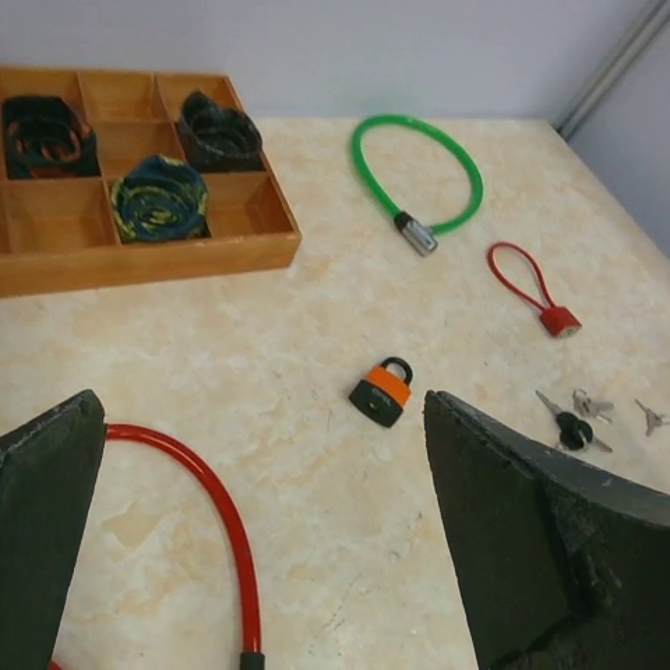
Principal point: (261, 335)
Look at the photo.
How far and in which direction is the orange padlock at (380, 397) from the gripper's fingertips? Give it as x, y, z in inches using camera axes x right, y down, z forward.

(4.0, 1.3, 12.6)

